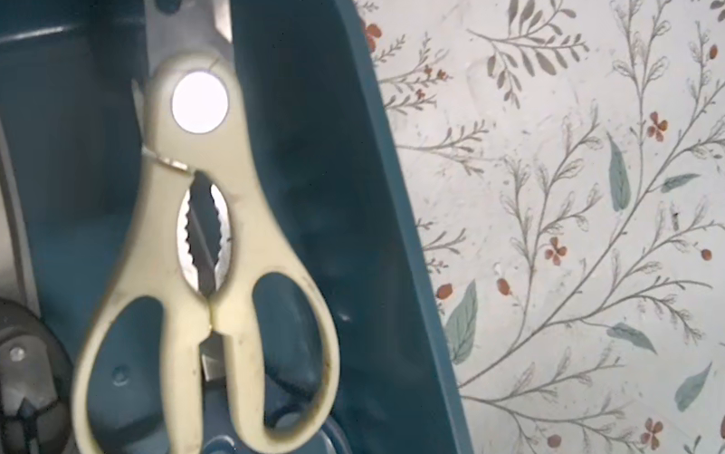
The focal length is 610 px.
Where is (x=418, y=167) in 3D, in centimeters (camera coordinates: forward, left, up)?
(25.3, -2.1, 2.3)

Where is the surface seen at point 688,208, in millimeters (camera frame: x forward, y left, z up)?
(331, -159, 9)

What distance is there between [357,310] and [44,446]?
3.98 inches

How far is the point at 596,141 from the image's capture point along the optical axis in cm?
30.1

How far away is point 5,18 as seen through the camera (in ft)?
0.555

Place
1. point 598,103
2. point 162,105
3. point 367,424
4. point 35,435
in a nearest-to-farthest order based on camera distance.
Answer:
point 162,105 < point 35,435 < point 367,424 < point 598,103

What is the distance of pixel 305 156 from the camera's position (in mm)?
191

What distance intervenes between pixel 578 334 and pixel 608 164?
0.249 feet

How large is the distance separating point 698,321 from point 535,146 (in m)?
0.130

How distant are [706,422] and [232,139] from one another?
302mm

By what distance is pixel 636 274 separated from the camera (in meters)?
0.313

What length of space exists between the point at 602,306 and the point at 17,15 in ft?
0.876

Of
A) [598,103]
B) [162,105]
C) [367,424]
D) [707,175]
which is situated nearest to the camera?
[162,105]

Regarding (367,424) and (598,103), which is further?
(598,103)

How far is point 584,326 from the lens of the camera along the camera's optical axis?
29.6cm

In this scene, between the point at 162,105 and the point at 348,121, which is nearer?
the point at 162,105

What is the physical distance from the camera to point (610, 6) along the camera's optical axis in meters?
0.307

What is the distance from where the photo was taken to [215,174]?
14.1 centimetres

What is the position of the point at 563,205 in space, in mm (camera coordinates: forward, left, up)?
(291, -88, 9)

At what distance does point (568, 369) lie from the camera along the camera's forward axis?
291 mm

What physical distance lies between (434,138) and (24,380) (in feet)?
0.569

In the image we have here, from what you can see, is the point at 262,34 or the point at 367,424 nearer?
the point at 262,34

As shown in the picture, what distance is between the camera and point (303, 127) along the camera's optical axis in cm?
18.6
